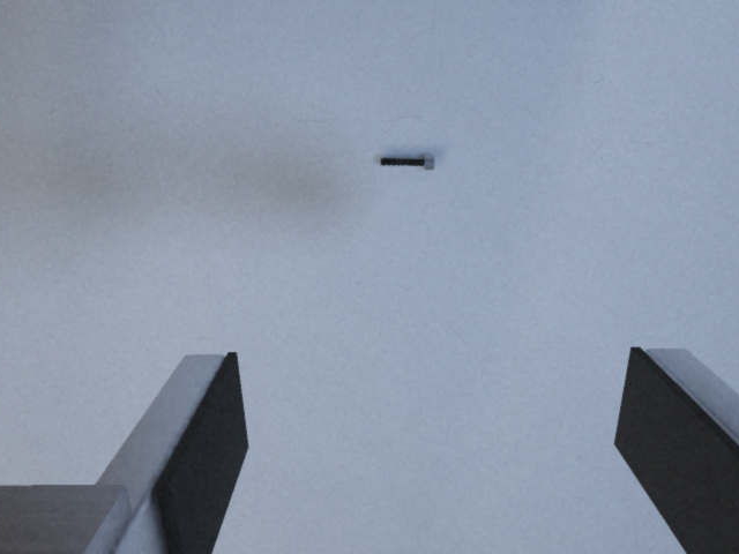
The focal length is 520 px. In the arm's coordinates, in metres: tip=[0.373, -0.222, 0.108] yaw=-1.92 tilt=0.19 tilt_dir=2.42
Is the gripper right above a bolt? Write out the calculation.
Bolt: at (410, 162)
Where the gripper would land: (422, 169)
Error right in the picture ≈ -0.005 m
Error up in the picture ≈ 0.005 m
Picture right, in the arm's axes = (cos(yaw), sin(yaw)) = (cos(-1.92), sin(-1.92)) = (-0.342, -0.940)
Picture up, in the arm's axes = (-sin(yaw), cos(yaw)) = (0.940, -0.342)
Move = error right × picture right + error up × picture up = -0.005 × (-0.342, -0.940) + 0.005 × (0.940, -0.342) = (0.006, 0.003) m
Target = tip + move = (0.373, -0.222) + (0.006, 0.003) = (0.379, -0.219) m
Distance to move = √(0.006² + 0.003²) = 0.007 m
Lined up (within 0.02 m)? 0.007 < 0.02, so yes
